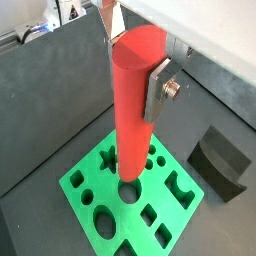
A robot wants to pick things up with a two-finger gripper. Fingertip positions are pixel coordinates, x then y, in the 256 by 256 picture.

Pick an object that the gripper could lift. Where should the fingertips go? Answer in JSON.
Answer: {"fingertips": [[213, 190], [221, 170]]}

